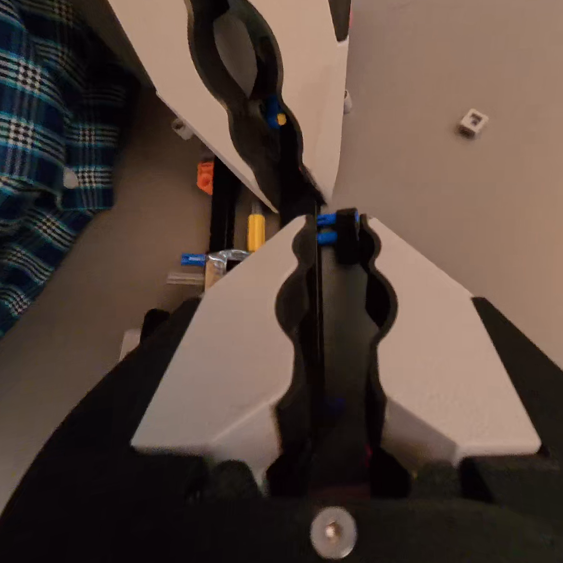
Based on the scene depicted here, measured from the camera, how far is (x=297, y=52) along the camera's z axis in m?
0.119

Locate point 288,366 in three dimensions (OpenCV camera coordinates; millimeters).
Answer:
(2, 16, 78)

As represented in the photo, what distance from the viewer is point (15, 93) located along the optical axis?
150 millimetres

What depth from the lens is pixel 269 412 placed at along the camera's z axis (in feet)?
0.231

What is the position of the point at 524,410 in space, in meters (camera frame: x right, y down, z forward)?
(0.042, 0.022, 0.065)

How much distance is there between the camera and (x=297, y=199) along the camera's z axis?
16.8cm

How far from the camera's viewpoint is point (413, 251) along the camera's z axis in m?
0.106

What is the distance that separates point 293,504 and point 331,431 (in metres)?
0.104

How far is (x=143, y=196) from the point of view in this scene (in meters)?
0.219

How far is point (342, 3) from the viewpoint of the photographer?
0.107 m

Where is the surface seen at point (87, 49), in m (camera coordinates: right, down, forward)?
(-0.084, -0.105, 0.186)

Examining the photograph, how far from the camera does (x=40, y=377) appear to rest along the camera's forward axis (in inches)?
8.66

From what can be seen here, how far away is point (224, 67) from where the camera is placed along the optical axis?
0.467 feet
